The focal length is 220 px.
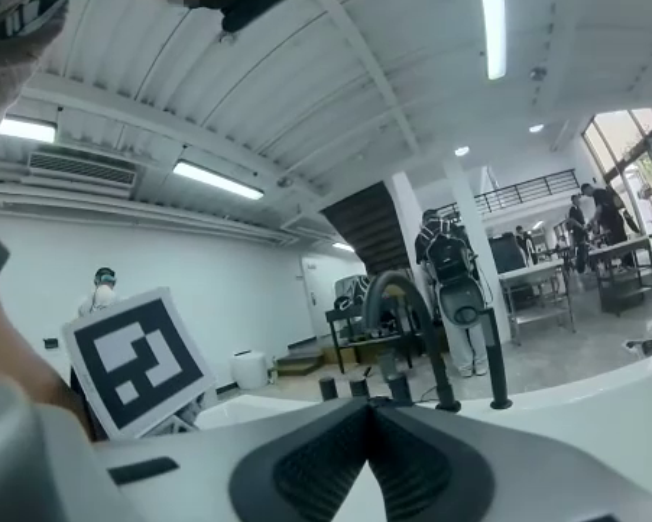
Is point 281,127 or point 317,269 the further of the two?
point 317,269

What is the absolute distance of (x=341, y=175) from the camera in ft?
11.211

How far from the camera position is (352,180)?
3.229m

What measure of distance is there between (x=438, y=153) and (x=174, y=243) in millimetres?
3988

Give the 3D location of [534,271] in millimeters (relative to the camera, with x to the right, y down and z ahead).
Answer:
(2092, 40, 1613)

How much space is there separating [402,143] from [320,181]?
1.377 meters

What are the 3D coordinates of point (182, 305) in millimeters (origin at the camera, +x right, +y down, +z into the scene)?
(-2112, 596, 2962)

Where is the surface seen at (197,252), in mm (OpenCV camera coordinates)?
(-2070, -173, 3386)

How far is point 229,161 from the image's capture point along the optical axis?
263.4cm

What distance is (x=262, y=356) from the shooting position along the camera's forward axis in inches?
120.15

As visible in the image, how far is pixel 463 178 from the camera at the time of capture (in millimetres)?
2386

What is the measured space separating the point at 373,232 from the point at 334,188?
125.3 cm

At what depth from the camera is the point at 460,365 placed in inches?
59.79

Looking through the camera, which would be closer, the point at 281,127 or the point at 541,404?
the point at 541,404

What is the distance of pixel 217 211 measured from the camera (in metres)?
3.660

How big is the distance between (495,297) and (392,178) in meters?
2.264

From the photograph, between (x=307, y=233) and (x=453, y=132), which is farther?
(x=307, y=233)

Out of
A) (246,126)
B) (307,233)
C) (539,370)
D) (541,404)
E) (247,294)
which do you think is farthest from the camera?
(307,233)

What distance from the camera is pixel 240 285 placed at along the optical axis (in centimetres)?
384.4

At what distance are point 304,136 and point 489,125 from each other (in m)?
2.447

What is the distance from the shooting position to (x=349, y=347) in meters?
2.837

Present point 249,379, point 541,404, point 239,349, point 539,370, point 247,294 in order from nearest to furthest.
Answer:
1. point 541,404
2. point 539,370
3. point 249,379
4. point 239,349
5. point 247,294

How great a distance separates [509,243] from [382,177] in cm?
203.3
